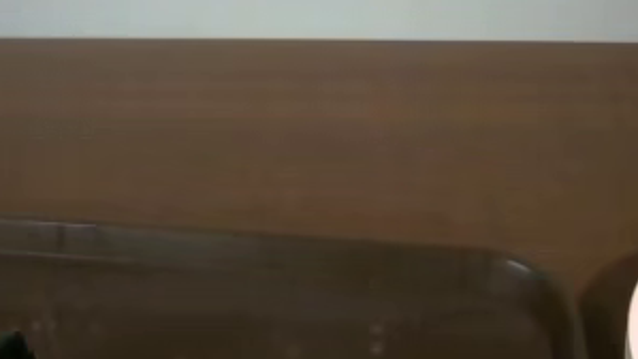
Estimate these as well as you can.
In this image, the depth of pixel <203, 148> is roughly 50.1 cm.
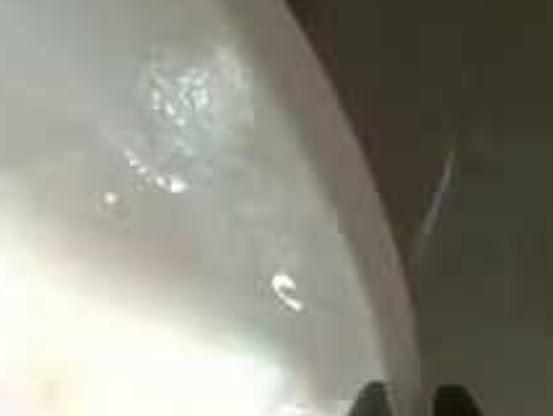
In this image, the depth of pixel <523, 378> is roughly 16.3 cm.
